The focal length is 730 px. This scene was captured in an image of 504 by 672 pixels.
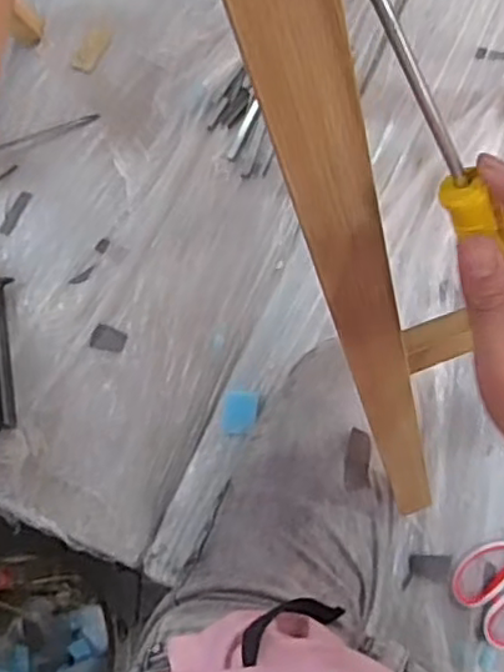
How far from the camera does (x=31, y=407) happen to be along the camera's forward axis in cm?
91.1

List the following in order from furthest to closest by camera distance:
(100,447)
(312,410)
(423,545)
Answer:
(100,447) → (423,545) → (312,410)

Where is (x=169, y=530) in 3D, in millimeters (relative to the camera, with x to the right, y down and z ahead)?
(-85, 211, 864)

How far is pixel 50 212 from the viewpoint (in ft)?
3.168

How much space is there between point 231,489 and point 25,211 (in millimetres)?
498

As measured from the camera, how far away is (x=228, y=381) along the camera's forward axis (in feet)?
2.871

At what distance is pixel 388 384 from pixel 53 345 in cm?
54.4

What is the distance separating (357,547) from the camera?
64.2 centimetres

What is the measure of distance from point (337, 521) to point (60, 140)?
62.6cm

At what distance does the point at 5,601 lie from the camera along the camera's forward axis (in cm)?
126.3

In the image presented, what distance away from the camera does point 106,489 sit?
87.9cm

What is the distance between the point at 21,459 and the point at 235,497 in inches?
13.57

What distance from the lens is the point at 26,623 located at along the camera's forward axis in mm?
1240

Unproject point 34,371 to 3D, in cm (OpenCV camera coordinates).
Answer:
(-24.4, 3.7, 91.6)

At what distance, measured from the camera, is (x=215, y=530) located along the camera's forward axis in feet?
2.097

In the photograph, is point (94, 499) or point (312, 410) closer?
point (312, 410)

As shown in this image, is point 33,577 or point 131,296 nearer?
point 131,296

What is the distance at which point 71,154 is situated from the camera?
977 mm

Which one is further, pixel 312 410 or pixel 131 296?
pixel 131 296

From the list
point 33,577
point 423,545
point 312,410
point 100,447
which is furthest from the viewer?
point 33,577

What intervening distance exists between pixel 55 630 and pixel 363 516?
0.764 metres

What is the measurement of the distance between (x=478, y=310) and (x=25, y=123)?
839 millimetres

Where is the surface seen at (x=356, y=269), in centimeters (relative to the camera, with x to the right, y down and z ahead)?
(5.5, -3.5, 37.7)
